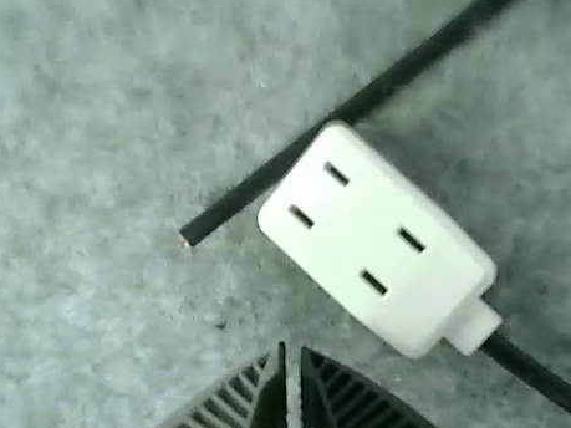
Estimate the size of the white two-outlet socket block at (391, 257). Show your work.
Actual size ~ 5.6 cm
Opposite edges: (292, 168), (483, 340)
Size in the image = sqrt((483 - 292)**2 + (340 - 168)**2) = 257 px
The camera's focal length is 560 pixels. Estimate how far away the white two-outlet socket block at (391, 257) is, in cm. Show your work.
Distance = focal length * actual size / size in the image = 560 * 5.6 / 257 = 12.2 cm
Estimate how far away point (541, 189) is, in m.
0.132
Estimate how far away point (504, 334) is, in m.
0.135
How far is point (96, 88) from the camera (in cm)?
15.3
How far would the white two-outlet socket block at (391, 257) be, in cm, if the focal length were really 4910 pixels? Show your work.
Distance = focal length * actual size / size in the image = 4910 * 5.6 / 257 = 107.0 cm
